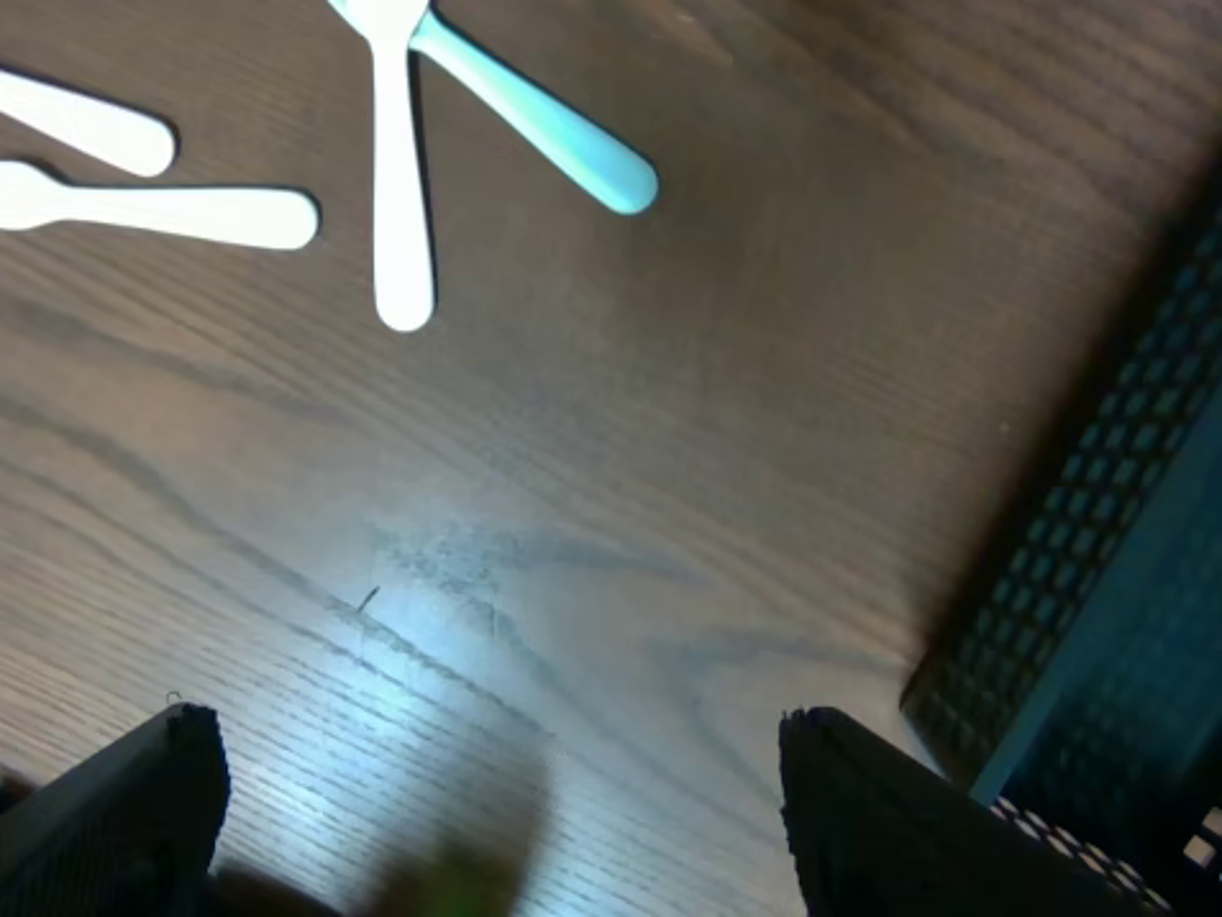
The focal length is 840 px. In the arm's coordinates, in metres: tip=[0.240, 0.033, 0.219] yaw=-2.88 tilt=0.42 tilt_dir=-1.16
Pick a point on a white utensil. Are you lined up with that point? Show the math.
White utensil: at (1, 195)
Spot straight below the gripper: (530, 518)
Gap right in the image ≈ -0.216 m
Gap up in the image ≈ 0.128 m
Image right, in the arm's axes = (cos(yaw), sin(yaw)) = (cos(-2.88), sin(-2.88)) = (-0.966, -0.259)
Image up, in the arm's axes = (-sin(yaw), cos(yaw)) = (0.259, -0.966)
Move = gap right × image right + gap up × image up = -0.216 × (-0.966, -0.259) + 0.128 × (0.259, -0.966) = (0.242, -0.068) m
New position = tip + move = (0.240, 0.033) + (0.242, -0.068) = (0.482, -0.035) m
Length of the move = √(0.242² + (-0.068)²) = 0.251 m
Lined up (within 0.02 m)? 0.251 ≥ 0.02, so no
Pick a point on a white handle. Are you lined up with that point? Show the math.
White handle: at (108, 131)
Spot straight below the gripper: (530, 518)
Gap right in the image ≈ -0.169 m
Gap up in the image ≈ 0.152 m
Image right, in the arm's axes = (cos(yaw), sin(yaw)) = (cos(-2.88), sin(-2.88)) = (-0.966, -0.259)
Image up, in the arm's axes = (-sin(yaw), cos(yaw)) = (0.259, -0.966)
Move = gap right × image right + gap up × image up = -0.169 × (-0.966, -0.259) + 0.152 × (0.259, -0.966) = (0.203, -0.103) m
New position = tip + move = (0.240, 0.033) + (0.203, -0.103) = (0.443, -0.070) m
Length of the move = √(0.203² + (-0.103)²) = 0.228 m
Lined up (within 0.02 m)? 0.228 ≥ 0.02, so no
